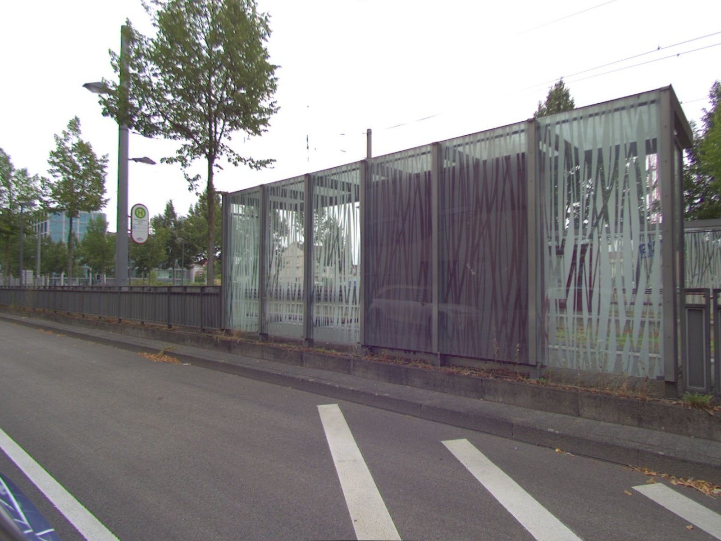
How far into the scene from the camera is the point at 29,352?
9948 millimetres

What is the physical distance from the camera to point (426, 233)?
18.9 ft

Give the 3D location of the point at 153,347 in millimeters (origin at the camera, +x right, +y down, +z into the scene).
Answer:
(-4255, 1550, 9329)

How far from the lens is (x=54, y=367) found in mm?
8095

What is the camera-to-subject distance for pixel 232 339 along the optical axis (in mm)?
8330

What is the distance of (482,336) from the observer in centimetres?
514

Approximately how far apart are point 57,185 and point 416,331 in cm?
1533

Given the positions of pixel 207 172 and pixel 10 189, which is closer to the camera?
pixel 207 172

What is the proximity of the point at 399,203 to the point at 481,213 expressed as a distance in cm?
119

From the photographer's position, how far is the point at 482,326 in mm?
5178

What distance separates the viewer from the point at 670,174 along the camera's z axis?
12.7ft

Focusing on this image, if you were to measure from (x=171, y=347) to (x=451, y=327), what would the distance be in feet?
20.6

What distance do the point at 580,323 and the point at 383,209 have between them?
9.52ft

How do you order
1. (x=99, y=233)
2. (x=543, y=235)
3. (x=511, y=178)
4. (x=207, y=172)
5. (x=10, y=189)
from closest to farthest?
(x=543, y=235)
(x=511, y=178)
(x=207, y=172)
(x=10, y=189)
(x=99, y=233)

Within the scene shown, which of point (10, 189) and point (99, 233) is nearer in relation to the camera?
point (10, 189)

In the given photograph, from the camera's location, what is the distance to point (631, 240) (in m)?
4.09

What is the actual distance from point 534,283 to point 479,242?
837 millimetres

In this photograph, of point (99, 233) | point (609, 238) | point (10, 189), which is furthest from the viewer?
point (99, 233)

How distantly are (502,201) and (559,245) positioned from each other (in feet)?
2.83

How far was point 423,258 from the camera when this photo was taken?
18.8 ft

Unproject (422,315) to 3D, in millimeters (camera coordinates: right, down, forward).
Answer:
(795, 568, 5773)

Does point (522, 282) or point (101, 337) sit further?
point (101, 337)

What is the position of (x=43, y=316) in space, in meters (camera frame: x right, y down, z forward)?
(-11.21, 1.57, 16.06)
